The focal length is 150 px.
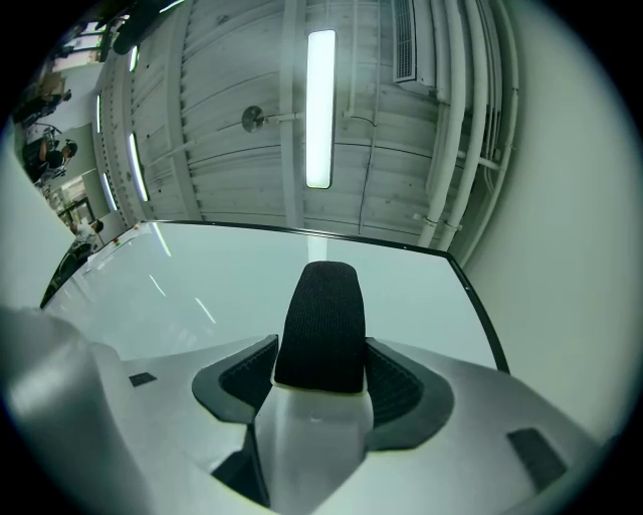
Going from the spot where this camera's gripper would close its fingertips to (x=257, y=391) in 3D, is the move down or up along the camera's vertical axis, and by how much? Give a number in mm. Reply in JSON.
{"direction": "down", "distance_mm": 29}

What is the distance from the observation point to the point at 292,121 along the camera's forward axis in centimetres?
91.3

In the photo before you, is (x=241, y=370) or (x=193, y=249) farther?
(x=193, y=249)

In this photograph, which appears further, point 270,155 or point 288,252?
point 270,155

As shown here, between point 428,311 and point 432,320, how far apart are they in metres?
0.01

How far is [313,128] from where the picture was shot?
0.83 m

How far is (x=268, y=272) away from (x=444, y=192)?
3.920 feet

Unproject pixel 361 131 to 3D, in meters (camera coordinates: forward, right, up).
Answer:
(1.014, 0.325, 1.079)

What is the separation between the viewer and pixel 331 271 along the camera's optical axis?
0.13 meters

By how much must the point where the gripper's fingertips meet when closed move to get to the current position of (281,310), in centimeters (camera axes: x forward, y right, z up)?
(5.6, -3.8, -0.2)

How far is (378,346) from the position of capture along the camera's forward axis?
87 mm

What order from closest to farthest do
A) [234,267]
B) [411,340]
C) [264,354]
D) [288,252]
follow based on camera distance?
[264,354] < [411,340] < [234,267] < [288,252]

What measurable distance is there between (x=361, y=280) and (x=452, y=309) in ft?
0.44

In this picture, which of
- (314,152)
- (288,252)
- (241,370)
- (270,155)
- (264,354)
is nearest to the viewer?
(241,370)

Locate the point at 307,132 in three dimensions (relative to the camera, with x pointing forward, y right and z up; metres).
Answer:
(0.854, -0.097, 0.883)

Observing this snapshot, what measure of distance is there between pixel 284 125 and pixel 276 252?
1263 millimetres

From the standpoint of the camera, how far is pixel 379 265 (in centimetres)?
23.3

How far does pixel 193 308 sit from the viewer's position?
5.99 inches

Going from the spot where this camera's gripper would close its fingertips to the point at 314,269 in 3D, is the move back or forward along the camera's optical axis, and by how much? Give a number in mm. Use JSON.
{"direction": "forward", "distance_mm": 29}

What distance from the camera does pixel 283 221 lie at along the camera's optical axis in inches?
66.99

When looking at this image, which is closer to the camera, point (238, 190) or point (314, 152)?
point (314, 152)

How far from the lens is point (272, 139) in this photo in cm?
118.4

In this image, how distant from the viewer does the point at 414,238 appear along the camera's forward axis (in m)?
1.44

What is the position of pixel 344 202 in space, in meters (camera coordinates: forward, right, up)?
(1.422, 0.216, 0.573)

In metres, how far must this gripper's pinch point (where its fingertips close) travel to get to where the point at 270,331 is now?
0.06

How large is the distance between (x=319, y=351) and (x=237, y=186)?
201.1 centimetres

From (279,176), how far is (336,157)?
1.969 ft
